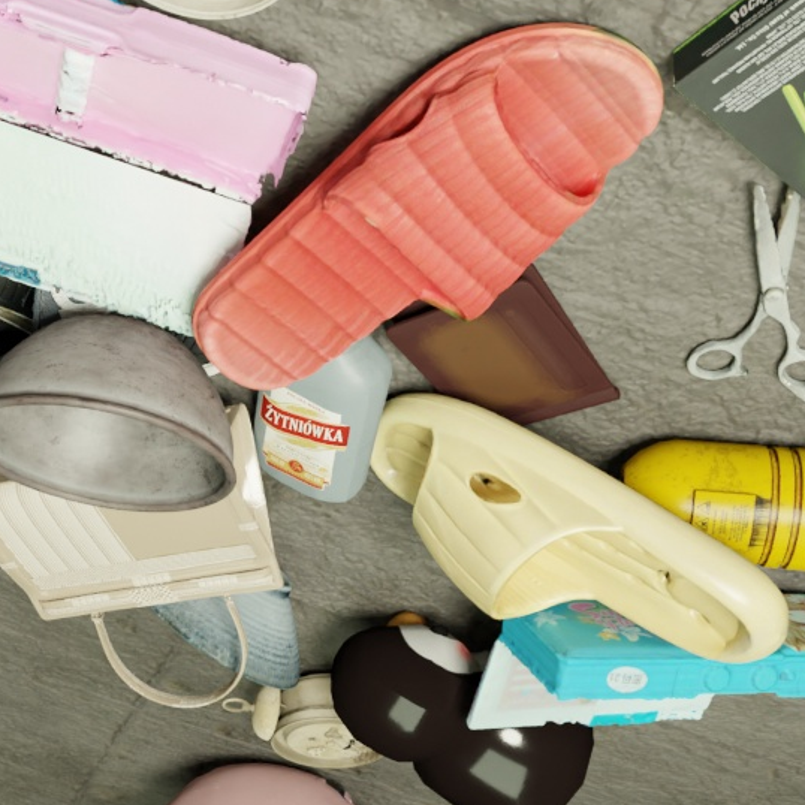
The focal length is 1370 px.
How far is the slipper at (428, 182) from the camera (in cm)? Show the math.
Edges: (250, 389), (614, 34)
True span parallel to the image plane ≈ 23.6 cm
Apparent span = √((614 − 250)² + (389 − 34)²) = 508 px
Distance from the camera = focal length × true span / apparent span = 1370 × 23.6 / 508 = 63.6 cm
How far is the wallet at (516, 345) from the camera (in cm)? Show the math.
Edges: (386, 326), (618, 398)
True span parallel to the image plane ≈ 13.5 cm
Apparent span = √((618 − 386)² + (398 − 326)²) = 243 px
Distance from the camera = focal length × true span / apparent span = 1370 × 13.5 / 243 = 76.1 cm
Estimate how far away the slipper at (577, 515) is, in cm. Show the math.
Edges: (379, 423), (777, 650)
True span parallel to the image plane ≈ 25.6 cm
Apparent span = √((777 − 379)² + (650 − 423)²) = 458 px
Distance from the camera = focal length × true span / apparent span = 1370 × 25.6 / 458 = 76.6 cm
